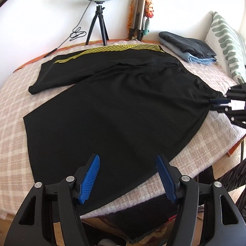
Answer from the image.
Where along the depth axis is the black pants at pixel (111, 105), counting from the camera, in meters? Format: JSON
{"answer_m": 0.20}
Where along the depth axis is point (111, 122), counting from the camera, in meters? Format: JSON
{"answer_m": 0.18}
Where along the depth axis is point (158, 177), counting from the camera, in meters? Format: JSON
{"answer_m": 0.14}
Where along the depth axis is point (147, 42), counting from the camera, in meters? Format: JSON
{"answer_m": 0.51}
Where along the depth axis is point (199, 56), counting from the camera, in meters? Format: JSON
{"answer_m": 0.37}
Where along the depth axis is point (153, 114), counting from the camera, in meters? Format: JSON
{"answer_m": 0.20}
